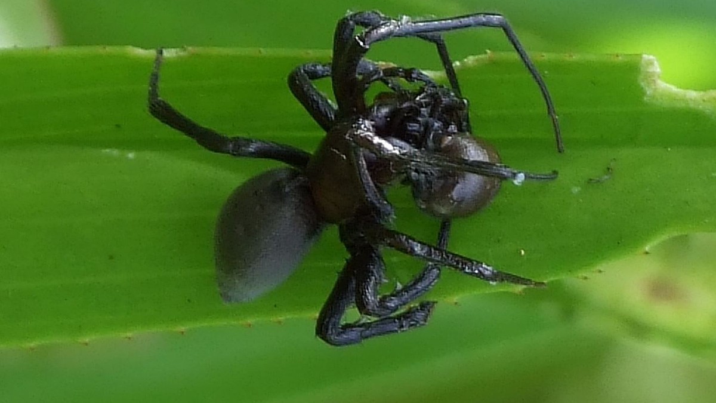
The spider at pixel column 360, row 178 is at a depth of 0.046 m.
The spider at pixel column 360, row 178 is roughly 0.013 m across.
